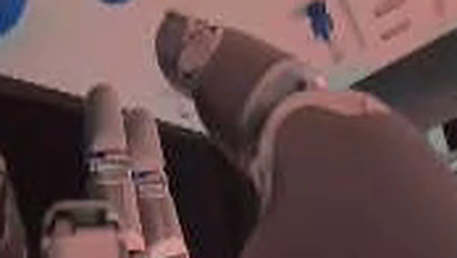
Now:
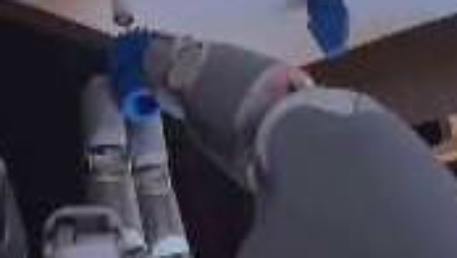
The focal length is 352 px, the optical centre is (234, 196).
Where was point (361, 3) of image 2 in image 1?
[312, 81]
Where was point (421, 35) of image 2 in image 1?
[360, 89]
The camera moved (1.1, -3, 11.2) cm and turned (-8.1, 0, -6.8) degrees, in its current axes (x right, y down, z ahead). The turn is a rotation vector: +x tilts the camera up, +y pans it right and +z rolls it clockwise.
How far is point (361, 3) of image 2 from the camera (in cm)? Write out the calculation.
Match in image 1: (312, 81)
Lens distortion: too large to triangulate
Depth by eye ≈ 17.4 cm
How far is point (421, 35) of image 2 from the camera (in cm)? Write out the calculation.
Match in image 1: (360, 89)
Lens distortion: too large to triangulate
Depth by eye ≈ 21.9 cm
